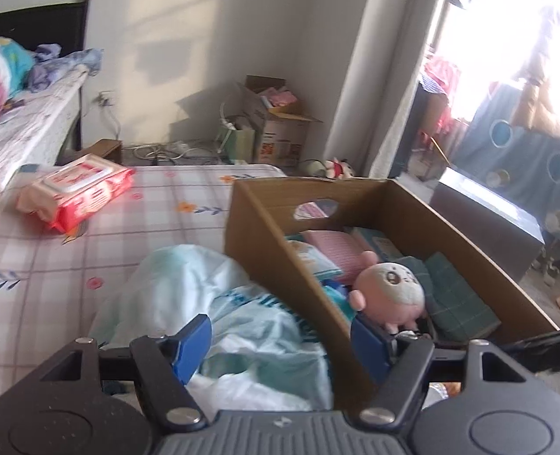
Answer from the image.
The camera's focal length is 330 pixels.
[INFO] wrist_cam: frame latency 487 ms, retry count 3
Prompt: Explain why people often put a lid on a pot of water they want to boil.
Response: A lid traps heat and steam, so the water boils sooner.

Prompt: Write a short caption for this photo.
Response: A robot's view of an open brown box of soft items beside crumpled pale fabric in a cluttered room.

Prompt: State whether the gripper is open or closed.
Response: It looks open

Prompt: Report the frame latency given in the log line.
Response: The frame latency is 487 ms.

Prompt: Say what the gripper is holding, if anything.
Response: Nothing that can be seen

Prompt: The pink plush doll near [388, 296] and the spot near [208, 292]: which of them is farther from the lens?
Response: the pink plush doll

